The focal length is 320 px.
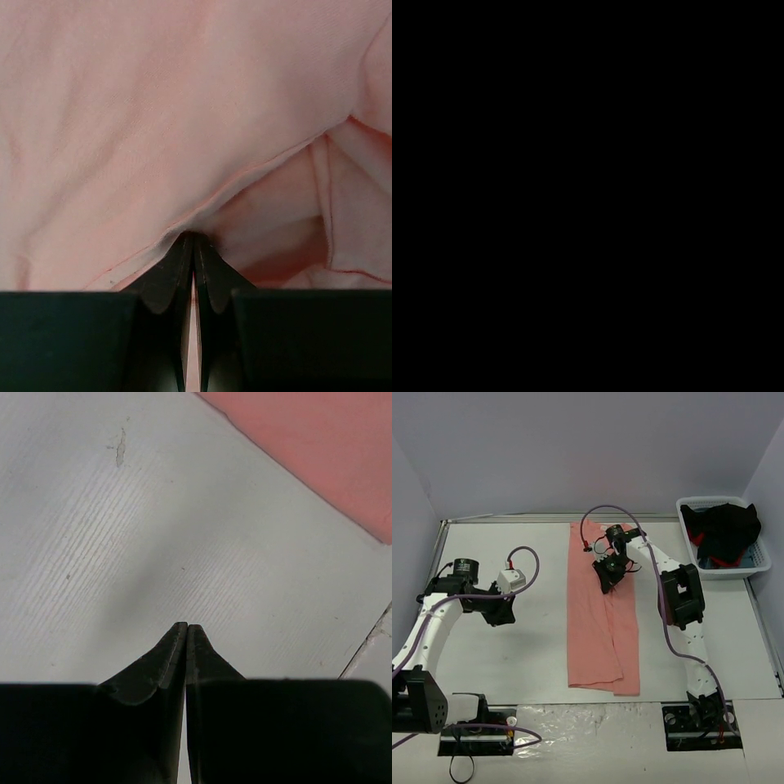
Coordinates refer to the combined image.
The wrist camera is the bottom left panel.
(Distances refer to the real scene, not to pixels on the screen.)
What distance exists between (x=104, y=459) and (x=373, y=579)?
0.880 ft

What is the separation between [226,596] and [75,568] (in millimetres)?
129

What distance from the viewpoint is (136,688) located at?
0.076 metres

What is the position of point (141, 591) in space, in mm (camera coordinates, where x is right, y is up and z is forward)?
(-46, -2, 271)

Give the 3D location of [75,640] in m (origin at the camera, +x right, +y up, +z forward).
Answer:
(-0.100, -0.044, 0.268)

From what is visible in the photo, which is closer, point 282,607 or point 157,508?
point 157,508

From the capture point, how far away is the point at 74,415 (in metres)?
0.242

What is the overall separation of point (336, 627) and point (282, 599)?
66 mm

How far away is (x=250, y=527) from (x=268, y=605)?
7.3 centimetres

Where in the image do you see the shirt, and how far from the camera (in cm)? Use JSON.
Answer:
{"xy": [368, 465], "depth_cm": 29.1}

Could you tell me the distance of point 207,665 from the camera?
0.092m

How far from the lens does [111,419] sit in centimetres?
24.7

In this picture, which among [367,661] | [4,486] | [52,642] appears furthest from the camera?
[367,661]

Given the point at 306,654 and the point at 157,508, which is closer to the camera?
the point at 157,508

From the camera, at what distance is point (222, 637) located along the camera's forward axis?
29.2cm

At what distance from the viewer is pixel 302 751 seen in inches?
1.15

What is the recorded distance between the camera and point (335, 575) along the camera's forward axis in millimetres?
303

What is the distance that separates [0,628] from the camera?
256 mm
